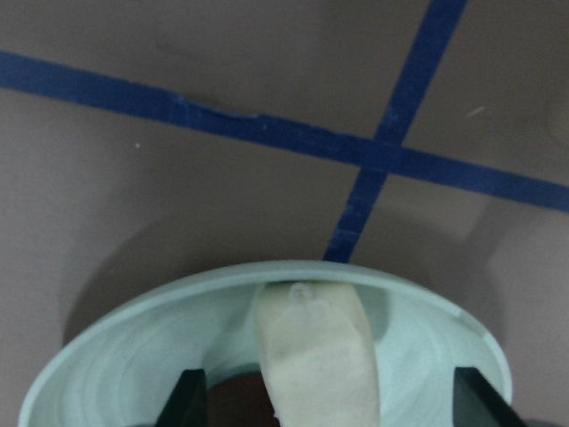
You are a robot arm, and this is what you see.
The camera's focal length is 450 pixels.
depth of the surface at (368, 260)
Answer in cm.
The surface at (368, 260) sits about 16.5 cm away.
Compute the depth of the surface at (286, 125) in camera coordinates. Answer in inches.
5.3 in.
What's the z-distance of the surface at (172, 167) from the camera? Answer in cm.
I'd say 13.8 cm.
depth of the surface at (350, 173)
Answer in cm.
Roughly 14.4 cm.
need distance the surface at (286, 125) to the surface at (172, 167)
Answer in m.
Straight line: 0.037 m.
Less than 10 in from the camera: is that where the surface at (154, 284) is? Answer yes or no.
Yes
